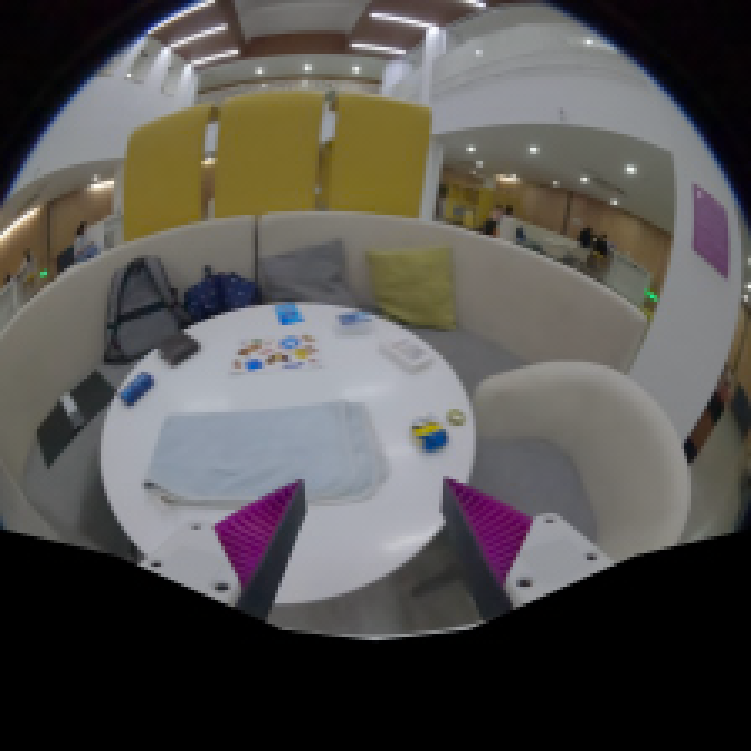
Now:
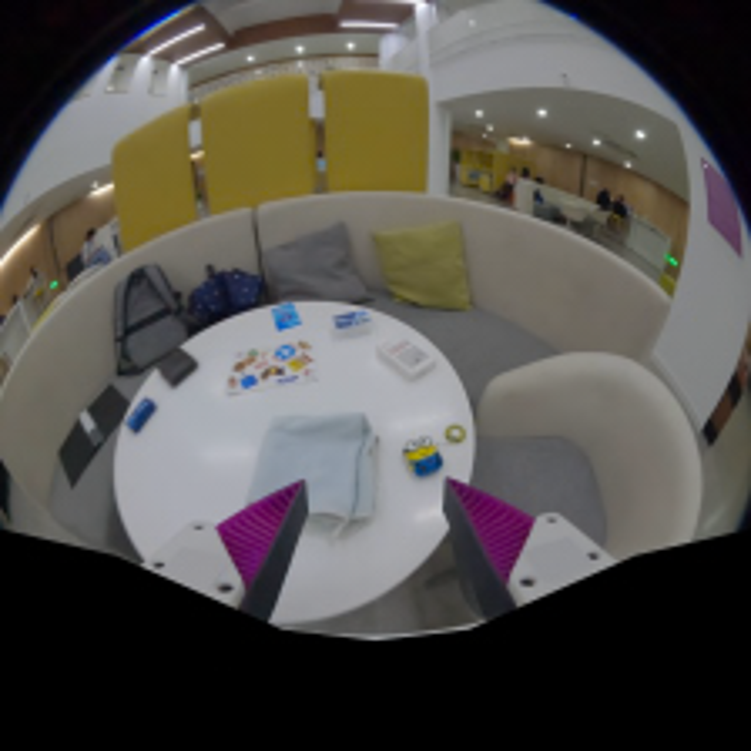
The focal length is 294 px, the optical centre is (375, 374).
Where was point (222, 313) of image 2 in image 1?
[218, 311]
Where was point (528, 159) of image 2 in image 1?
[513, 196]
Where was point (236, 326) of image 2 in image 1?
[238, 319]
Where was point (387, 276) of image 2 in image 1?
[377, 294]
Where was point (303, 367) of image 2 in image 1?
[308, 356]
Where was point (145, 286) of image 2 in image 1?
[144, 277]
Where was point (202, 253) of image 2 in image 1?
[202, 253]
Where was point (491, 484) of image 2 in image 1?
[483, 479]
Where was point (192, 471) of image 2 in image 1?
[192, 443]
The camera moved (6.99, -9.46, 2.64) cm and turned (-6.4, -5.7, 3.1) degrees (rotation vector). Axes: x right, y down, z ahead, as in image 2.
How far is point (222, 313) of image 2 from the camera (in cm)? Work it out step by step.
Same point in image 1: (218, 311)
Lens distortion: too large to triangulate
Estimated depth: about 118.7 cm
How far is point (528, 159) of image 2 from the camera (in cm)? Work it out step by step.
Same point in image 1: (513, 196)
Lens distortion: too large to triangulate
Estimated depth: about 625.9 cm
